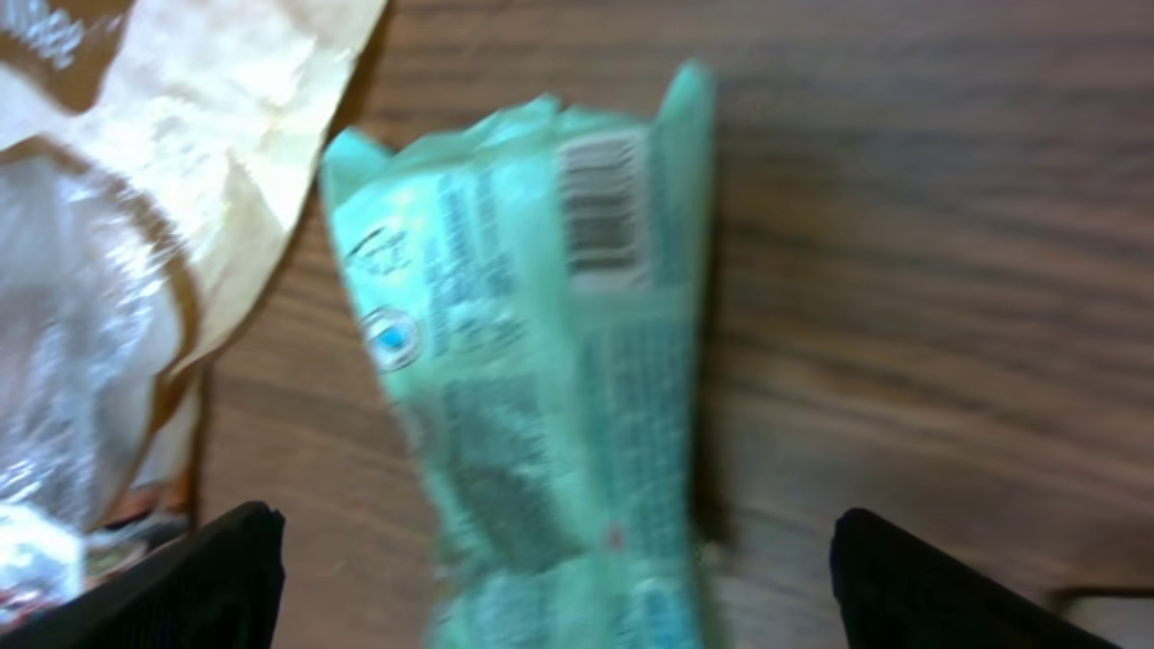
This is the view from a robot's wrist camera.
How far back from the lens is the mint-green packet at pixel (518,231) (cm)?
10.6 cm
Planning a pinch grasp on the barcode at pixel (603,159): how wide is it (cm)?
1.4 cm
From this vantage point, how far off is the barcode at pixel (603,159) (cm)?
10.0 cm
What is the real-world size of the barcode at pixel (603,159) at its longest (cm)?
2.6 cm
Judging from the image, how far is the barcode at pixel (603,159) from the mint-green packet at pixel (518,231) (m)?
0.020 m
